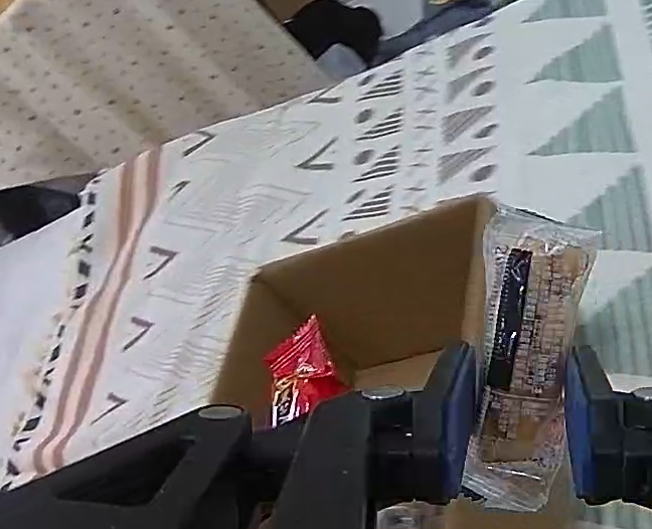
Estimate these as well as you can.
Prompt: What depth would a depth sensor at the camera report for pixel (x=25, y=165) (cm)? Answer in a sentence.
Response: The z-distance from the camera to pixel (x=25, y=165) is 95.9 centimetres.

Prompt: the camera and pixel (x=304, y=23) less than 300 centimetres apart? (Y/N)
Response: Y

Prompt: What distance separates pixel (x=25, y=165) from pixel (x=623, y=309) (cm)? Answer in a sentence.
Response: As the crow flies, pixel (x=25, y=165) to pixel (x=623, y=309) is 83.5 centimetres.

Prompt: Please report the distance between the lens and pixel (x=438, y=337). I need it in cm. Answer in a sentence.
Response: The distance between the lens and pixel (x=438, y=337) is 40.7 centimetres.

